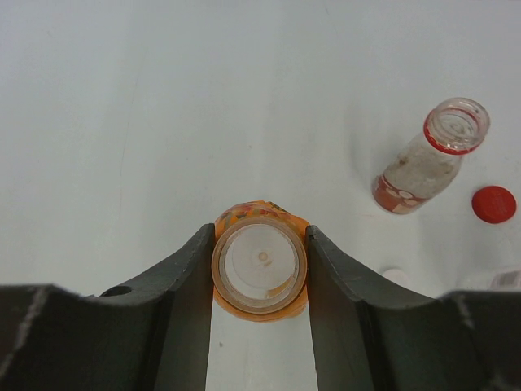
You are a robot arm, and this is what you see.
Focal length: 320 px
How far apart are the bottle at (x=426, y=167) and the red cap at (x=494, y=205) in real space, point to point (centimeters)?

14.7 cm

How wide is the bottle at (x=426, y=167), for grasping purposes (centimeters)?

4.5 cm

